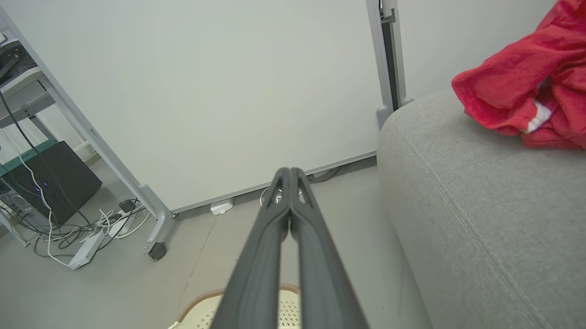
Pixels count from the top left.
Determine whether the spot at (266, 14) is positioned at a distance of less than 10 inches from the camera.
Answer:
no
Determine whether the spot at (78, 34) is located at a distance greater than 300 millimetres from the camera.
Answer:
yes
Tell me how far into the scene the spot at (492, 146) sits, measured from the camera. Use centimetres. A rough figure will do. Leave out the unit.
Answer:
26
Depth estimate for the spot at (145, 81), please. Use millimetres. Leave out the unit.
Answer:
690
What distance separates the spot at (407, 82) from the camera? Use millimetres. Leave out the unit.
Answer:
687
